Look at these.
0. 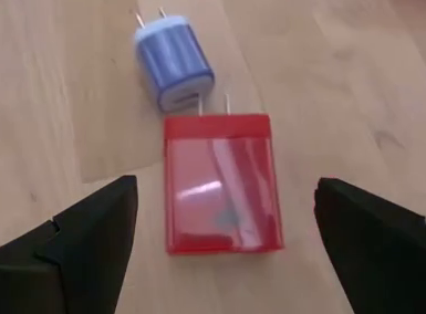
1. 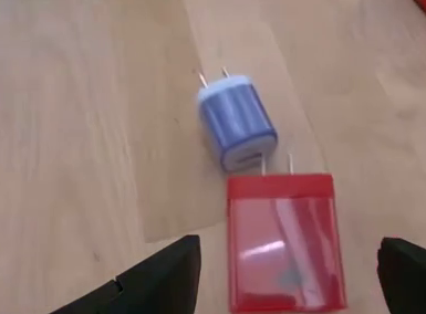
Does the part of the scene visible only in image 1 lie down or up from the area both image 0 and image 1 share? Up.
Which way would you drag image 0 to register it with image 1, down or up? Down.
